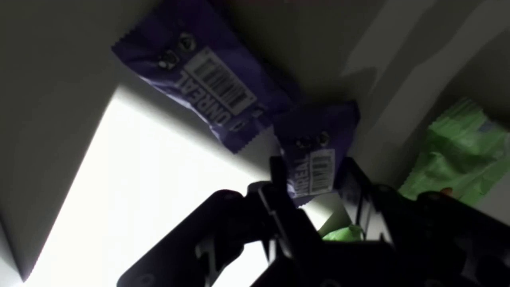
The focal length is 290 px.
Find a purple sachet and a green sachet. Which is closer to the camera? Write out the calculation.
Purple sachet: pixel (183, 51), depth ≈ 11.4 cm
Green sachet: pixel (463, 162), depth ≈ 16.9 cm
Depths: 11.4 < 16.9
Answer: purple sachet
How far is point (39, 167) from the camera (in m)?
0.15
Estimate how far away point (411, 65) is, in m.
0.15
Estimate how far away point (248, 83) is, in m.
0.13
